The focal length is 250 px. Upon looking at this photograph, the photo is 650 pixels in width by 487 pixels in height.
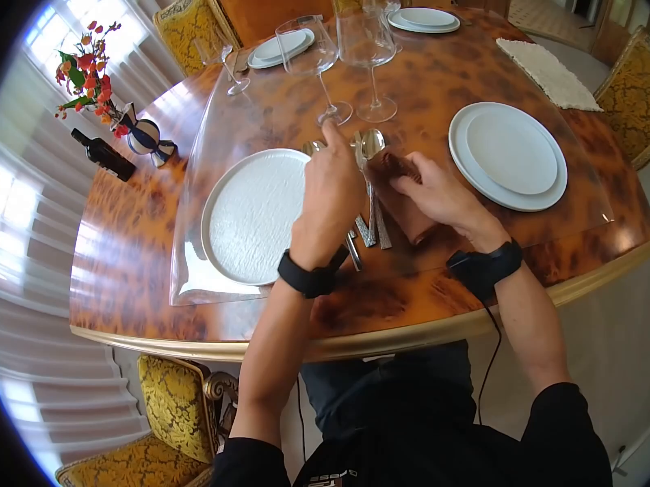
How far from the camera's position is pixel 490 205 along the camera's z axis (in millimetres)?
312

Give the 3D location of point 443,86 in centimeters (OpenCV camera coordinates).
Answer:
(24.1, -33.5, 40.6)

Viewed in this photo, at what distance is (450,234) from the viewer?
1.032 feet

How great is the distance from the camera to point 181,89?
5.339 feet

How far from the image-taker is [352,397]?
0.484m

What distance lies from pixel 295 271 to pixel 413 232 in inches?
5.73

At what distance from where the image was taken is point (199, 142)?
56.1 cm

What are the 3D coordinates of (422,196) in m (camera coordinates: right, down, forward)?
(0.110, -0.053, 0.264)

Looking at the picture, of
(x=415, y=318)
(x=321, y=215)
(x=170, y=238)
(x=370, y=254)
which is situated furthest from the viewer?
(x=170, y=238)

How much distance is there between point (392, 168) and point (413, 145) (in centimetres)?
13.6

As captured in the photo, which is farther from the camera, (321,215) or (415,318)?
(415,318)

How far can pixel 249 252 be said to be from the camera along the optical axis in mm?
371

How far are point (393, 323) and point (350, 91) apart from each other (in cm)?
45.3

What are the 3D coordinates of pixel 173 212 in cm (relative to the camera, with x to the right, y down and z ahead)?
(-35.4, -7.0, 50.2)

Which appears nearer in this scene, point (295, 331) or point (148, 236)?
point (295, 331)

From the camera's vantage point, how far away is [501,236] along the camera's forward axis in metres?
0.220

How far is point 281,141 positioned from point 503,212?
0.422 metres

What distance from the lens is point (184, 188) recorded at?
20.42 inches

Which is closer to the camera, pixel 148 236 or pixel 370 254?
pixel 370 254

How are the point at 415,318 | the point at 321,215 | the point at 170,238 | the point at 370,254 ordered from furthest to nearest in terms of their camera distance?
the point at 170,238 > the point at 370,254 > the point at 415,318 > the point at 321,215

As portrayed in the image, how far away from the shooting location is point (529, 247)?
0.282 meters

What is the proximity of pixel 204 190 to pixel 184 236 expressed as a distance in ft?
0.343

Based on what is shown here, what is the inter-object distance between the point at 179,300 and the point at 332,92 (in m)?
0.528
